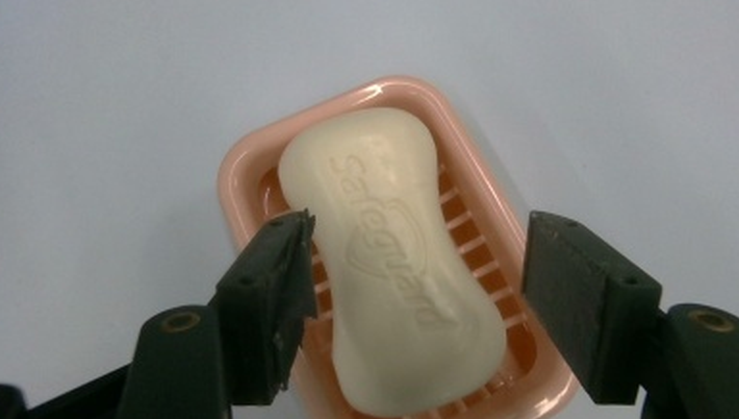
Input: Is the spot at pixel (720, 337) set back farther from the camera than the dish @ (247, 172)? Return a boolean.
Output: False
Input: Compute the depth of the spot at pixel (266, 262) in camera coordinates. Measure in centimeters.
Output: 7.6
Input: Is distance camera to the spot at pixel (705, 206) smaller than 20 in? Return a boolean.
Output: True
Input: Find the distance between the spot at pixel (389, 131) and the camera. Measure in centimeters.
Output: 12.6
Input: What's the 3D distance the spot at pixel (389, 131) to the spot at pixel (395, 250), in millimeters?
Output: 36
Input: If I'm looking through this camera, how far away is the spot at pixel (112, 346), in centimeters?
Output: 15.7
